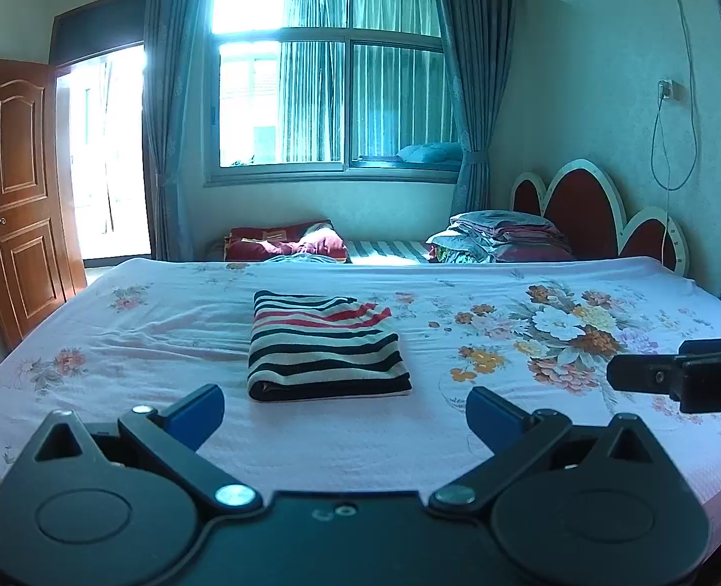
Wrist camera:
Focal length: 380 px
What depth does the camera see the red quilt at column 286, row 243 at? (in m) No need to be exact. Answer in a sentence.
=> The depth of the red quilt at column 286, row 243 is 2.0 m.
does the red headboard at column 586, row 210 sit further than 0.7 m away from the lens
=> Yes
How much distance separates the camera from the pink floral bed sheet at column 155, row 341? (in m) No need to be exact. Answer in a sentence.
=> From the look of it, the pink floral bed sheet at column 155, row 341 is 0.6 m from the camera.
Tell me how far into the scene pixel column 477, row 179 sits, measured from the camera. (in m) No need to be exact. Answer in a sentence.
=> Along the camera's viewing axis, pixel column 477, row 179 is 2.3 m out.
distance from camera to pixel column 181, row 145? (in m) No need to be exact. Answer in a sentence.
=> In this image, the depth of pixel column 181, row 145 is roughly 1.9 m.
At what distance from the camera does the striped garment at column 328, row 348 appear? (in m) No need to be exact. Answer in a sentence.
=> The camera's distance to the striped garment at column 328, row 348 comes out to 0.5 m.
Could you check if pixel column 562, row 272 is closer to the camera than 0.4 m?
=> No
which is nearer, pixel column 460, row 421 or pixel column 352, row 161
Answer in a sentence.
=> Measured from the camera, the closer of pixel column 460, row 421 and pixel column 352, row 161 is pixel column 460, row 421.
